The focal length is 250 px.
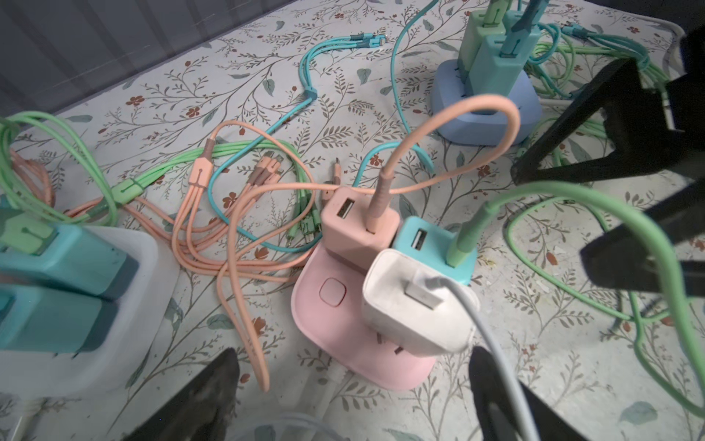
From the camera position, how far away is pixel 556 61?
329mm

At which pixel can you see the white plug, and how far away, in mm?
(412, 309), 100 mm

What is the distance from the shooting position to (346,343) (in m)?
0.149

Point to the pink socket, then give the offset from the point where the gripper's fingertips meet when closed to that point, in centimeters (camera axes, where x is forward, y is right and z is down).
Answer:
[335,335], offset (5.7, -1.0, 1.5)

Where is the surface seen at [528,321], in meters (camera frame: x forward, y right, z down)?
(0.182, 0.129, 0.070)

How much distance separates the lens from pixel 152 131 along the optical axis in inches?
10.64

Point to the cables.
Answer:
[310, 94]

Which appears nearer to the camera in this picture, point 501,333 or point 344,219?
point 344,219

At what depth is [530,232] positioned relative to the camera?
0.215 metres

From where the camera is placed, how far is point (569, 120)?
151 millimetres

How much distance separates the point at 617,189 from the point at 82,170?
52.0 centimetres

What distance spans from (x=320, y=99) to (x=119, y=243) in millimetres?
230

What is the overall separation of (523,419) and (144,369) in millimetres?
218

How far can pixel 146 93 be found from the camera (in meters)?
0.299

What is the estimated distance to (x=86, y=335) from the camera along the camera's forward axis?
136 mm

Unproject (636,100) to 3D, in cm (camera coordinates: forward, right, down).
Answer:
(14.1, 16.2, -6.4)

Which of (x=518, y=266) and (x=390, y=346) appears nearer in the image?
(x=390, y=346)

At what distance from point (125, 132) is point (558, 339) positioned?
0.439 meters

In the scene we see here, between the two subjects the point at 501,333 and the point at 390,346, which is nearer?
the point at 390,346

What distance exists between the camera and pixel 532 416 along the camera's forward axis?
6.3 centimetres
